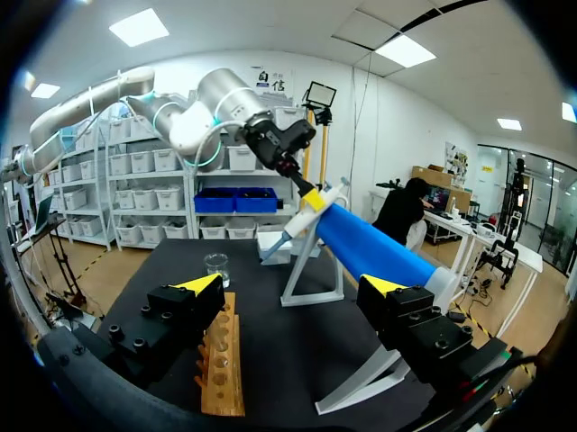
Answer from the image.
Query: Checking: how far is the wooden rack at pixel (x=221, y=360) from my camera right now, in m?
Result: ~0.19m
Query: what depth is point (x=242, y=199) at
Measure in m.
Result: ~1.80m
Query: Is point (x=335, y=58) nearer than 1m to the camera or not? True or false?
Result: False
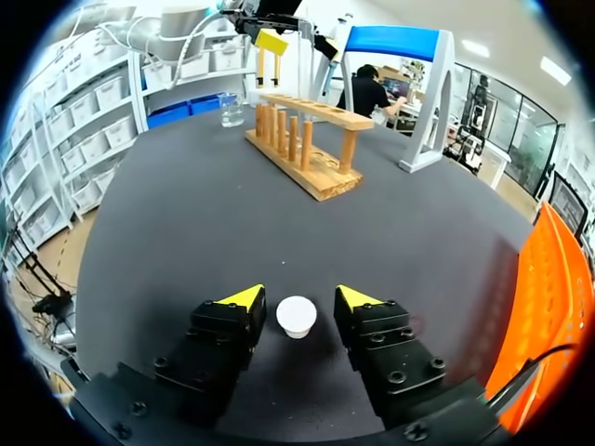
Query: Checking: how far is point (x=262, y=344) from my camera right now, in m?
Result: ~0.10m
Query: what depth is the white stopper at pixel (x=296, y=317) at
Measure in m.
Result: ~0.09m
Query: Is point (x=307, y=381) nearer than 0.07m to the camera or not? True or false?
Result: False
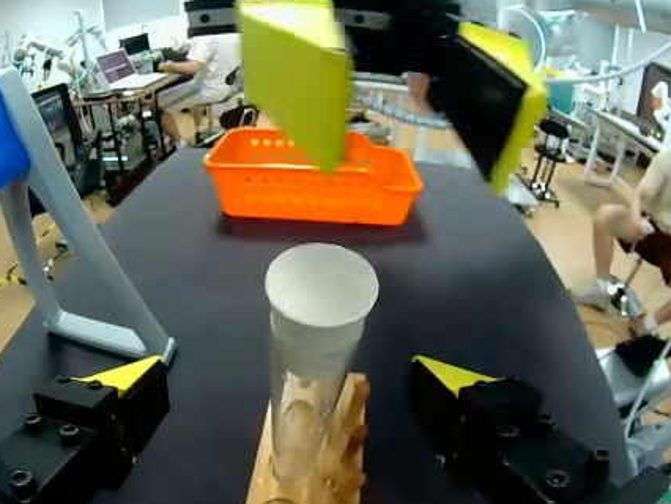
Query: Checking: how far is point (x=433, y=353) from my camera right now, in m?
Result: ~0.31m
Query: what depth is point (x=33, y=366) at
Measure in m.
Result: ~0.23m
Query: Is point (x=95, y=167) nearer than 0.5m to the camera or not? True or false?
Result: False
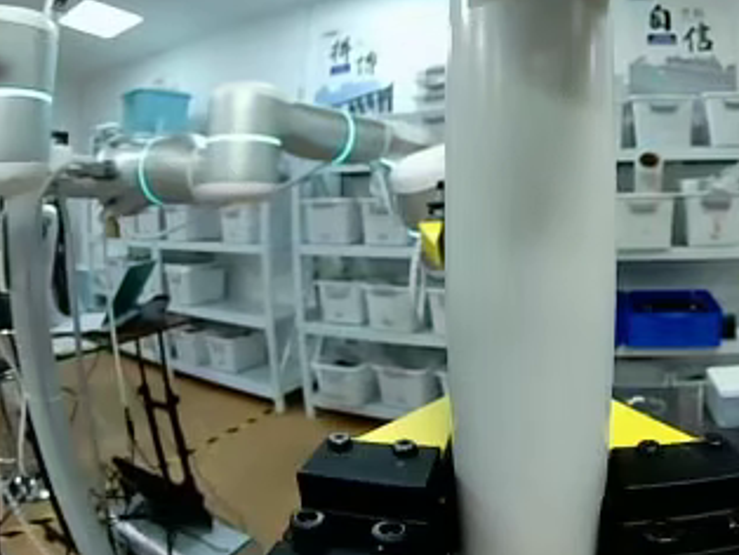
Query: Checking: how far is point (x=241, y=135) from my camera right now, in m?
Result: ~0.71m
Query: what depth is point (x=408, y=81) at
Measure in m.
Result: ~2.82m
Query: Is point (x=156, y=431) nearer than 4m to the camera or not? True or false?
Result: True
